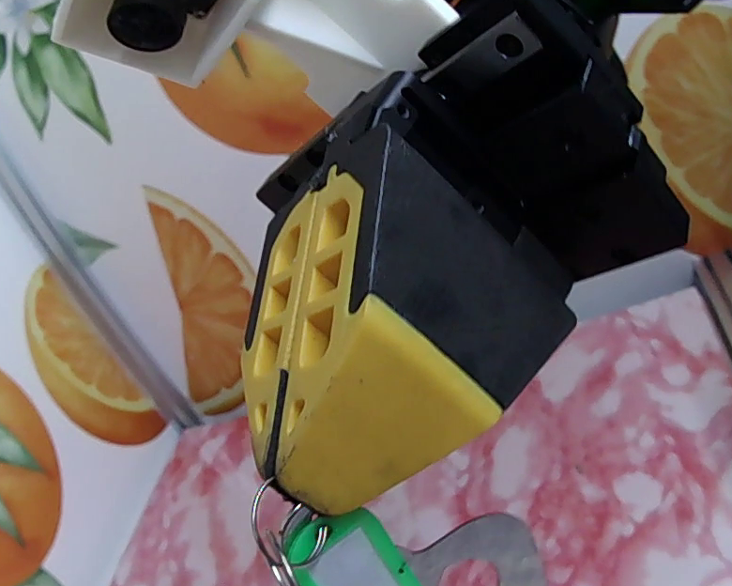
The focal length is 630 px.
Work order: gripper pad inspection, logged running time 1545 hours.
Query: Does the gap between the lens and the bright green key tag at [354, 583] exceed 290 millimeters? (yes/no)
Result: no
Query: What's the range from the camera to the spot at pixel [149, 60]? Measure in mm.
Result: 133
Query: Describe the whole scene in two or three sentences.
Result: A black and yellow gripper is holding a metal ring with a green tag and a flat grey metal piece near it. Below is a pink and white marbled surface, and the walls behind are covered with a print of oranges and green leaves.
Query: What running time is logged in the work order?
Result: The logged running time is 1545 hours.
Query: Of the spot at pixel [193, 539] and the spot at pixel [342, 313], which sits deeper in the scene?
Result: spot at pixel [193, 539]
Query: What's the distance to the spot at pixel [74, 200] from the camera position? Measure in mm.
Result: 739
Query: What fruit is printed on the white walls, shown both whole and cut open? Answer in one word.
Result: Orange
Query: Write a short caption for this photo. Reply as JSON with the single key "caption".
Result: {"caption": "A black and yellow robot gripper holds a ring with a green tag above a pink marbled surface"}
